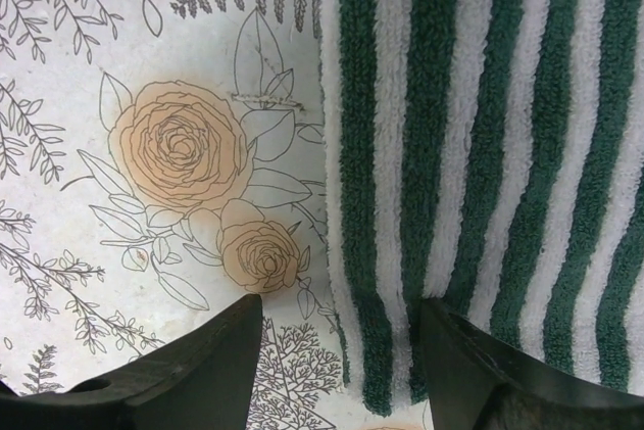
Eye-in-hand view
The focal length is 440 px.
> What's the approach distance from the fingertips to the striped towel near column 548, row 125 (inches)?
approx. 0.6 inches
> In image terms, is the striped towel left of the end effector?
no
